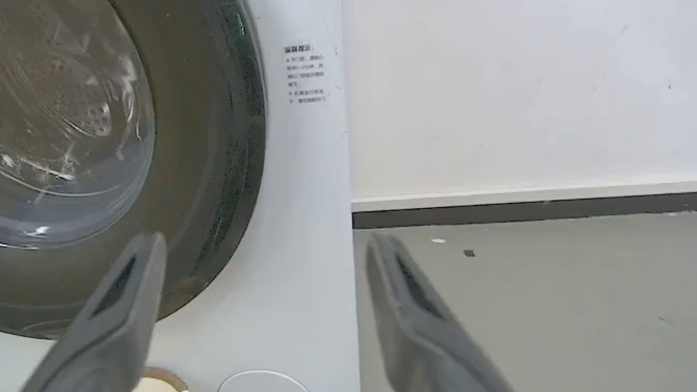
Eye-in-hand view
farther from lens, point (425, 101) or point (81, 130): point (425, 101)
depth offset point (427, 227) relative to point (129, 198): 60 cm
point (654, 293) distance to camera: 87 cm
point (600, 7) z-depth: 89 cm
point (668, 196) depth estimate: 105 cm
